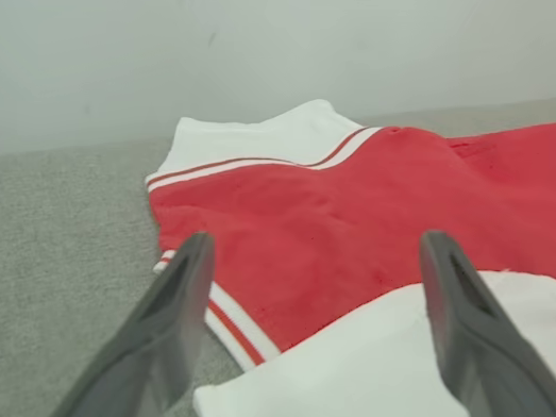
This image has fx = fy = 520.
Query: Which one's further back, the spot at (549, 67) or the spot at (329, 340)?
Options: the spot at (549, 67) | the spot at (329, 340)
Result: the spot at (549, 67)
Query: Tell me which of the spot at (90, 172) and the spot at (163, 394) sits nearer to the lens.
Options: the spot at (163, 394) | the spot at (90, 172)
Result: the spot at (163, 394)
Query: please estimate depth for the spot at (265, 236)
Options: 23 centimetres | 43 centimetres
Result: 23 centimetres
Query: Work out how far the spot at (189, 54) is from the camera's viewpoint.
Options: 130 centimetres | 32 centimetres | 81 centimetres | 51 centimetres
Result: 51 centimetres
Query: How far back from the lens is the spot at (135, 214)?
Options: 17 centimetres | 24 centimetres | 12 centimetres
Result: 24 centimetres
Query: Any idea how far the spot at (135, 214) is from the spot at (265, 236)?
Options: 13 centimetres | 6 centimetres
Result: 6 centimetres
